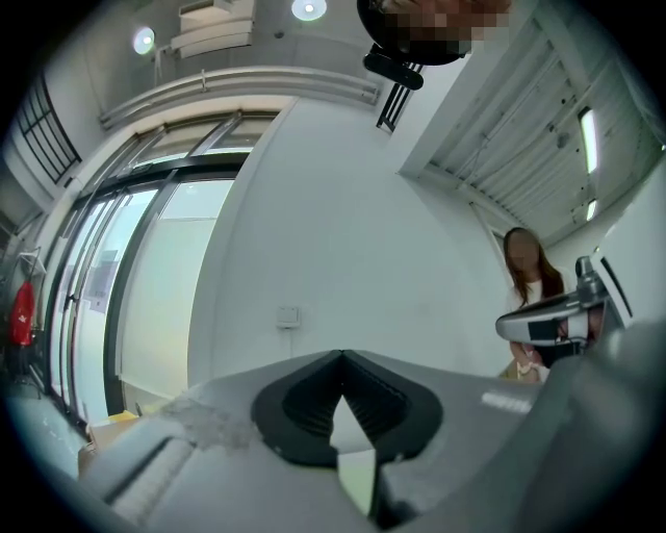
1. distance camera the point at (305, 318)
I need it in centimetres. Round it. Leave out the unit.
57
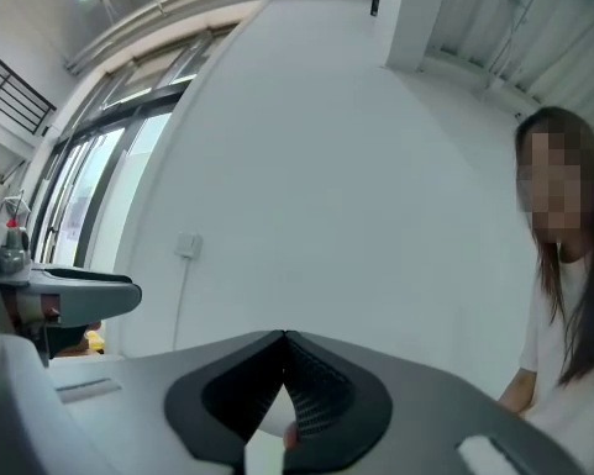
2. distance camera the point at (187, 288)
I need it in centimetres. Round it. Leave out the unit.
58
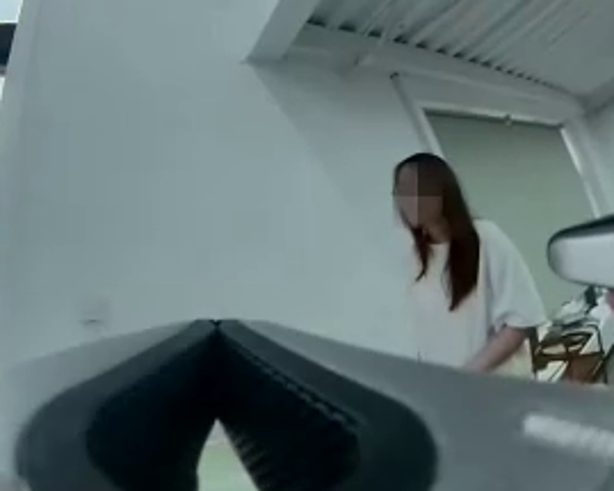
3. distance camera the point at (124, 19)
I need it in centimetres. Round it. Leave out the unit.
127
